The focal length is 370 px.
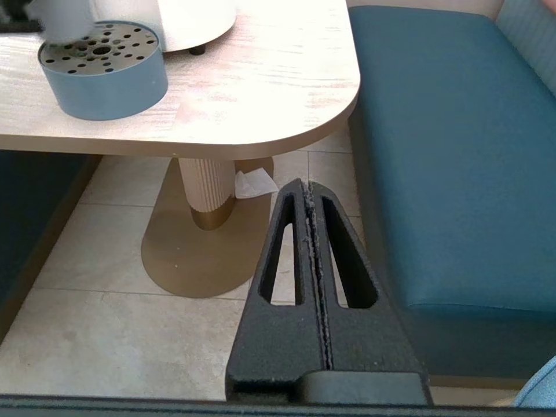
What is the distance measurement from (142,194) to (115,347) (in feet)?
1.658

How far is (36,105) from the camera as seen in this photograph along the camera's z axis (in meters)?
0.375

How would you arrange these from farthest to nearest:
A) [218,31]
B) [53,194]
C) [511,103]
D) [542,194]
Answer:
[53,194], [511,103], [542,194], [218,31]

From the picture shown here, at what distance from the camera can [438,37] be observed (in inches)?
41.81

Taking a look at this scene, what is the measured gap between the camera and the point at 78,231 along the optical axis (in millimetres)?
1105

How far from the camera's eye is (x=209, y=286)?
101.9cm

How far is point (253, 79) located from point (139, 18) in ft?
0.482

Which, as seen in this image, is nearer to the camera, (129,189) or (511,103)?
(511,103)

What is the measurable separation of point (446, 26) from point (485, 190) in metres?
0.685

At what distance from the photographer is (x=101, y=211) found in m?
1.160

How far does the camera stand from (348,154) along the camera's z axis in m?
1.409

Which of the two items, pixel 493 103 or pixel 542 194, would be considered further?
pixel 493 103

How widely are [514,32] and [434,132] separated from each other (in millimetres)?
697

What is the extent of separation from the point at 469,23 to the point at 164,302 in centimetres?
118.4

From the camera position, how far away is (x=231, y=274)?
1.042 m

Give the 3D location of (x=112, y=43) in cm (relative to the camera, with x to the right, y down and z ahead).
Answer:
(-17.4, -17.3, 39.0)

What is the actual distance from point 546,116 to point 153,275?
1033 mm

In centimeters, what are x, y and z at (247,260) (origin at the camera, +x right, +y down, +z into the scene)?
(-8.8, 15.0, 106.1)

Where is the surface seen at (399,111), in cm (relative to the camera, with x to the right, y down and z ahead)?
(26.9, -21.5, 83.4)

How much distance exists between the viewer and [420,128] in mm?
790

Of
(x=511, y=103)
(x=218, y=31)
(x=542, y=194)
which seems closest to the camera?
(x=218, y=31)

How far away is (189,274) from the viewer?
1045 mm
